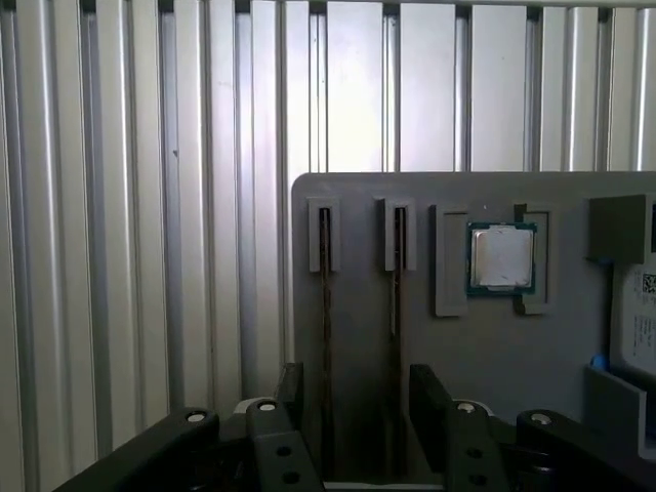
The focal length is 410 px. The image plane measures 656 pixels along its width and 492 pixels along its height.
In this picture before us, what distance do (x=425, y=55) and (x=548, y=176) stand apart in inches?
3.64

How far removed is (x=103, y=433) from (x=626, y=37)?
362 millimetres

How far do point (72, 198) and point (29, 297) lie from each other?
2.34 inches

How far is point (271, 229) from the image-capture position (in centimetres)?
21.9

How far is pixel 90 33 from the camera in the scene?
0.21 metres

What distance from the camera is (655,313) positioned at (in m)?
0.19

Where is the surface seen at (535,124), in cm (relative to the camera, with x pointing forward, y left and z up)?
(22.0, -11.4, 6.9)

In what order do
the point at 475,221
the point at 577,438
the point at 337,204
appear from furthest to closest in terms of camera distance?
the point at 475,221 > the point at 337,204 > the point at 577,438

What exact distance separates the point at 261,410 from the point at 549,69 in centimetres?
22.8

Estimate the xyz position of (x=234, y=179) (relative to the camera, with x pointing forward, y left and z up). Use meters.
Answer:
(0.218, 0.051, 0.038)

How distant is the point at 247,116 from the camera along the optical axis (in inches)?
8.51

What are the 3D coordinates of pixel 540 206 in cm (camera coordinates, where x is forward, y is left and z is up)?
(20.7, -10.9, 2.2)

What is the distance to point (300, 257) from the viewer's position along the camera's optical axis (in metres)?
0.21

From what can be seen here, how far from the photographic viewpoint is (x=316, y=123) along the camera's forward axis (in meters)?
0.22

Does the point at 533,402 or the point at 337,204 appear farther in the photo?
the point at 533,402

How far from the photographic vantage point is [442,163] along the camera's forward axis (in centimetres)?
21.9

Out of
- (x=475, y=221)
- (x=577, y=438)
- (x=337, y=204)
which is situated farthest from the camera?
(x=475, y=221)

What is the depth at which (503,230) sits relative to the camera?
8.03 inches

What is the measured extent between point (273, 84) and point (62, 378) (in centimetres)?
19.8

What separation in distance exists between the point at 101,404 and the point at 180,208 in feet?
0.39

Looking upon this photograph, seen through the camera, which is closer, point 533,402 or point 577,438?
point 577,438

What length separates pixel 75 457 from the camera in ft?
0.73

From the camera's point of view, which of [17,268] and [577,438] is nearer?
[577,438]
